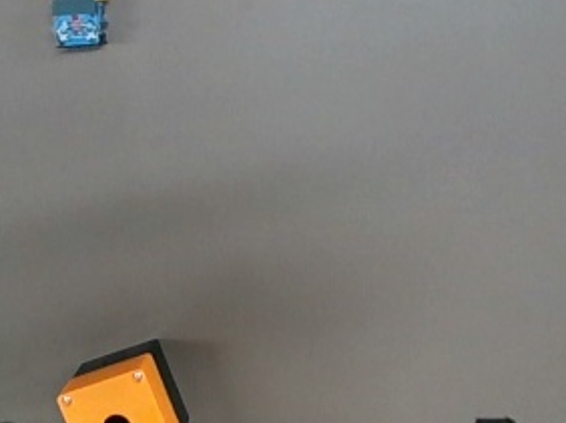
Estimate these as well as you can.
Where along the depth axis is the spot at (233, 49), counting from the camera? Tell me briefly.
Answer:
The spot at (233, 49) sits 61.1 cm from the camera.
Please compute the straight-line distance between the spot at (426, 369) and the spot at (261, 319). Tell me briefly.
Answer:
The estimated distance from the spot at (261, 319) to the spot at (426, 369) is 14.5 cm.
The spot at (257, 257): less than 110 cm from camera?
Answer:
yes
